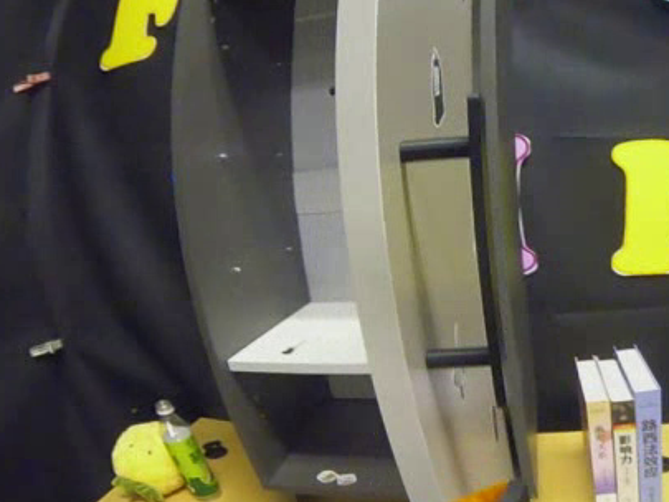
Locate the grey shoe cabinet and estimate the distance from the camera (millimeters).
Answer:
(258, 185), 813 millimeters

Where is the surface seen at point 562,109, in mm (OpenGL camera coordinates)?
(418, 318, -943)

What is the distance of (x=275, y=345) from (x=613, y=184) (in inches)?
28.24

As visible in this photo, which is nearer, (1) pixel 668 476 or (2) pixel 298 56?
(1) pixel 668 476

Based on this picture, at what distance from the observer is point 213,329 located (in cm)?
67.8

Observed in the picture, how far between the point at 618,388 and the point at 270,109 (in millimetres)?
694

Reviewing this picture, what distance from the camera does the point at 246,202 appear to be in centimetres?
78.1

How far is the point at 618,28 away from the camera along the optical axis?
88.4 cm

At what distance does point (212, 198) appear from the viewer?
69.8 cm

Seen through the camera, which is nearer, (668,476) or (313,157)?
(668,476)

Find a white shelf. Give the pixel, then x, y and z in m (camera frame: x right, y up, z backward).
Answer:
[308,342], at (-0.041, -0.135, -0.727)

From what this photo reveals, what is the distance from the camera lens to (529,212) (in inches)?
38.99

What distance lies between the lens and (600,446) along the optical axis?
0.597 metres

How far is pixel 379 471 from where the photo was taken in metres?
0.688

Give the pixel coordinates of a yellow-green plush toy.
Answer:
[142, 463]

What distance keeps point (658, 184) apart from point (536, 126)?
0.929 ft

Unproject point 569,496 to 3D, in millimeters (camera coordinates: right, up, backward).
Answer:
(309, -428, -683)

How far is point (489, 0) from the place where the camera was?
0.479 meters

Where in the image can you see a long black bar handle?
(489, 251)

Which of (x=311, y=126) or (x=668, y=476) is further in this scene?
(x=311, y=126)

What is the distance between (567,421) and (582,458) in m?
0.289
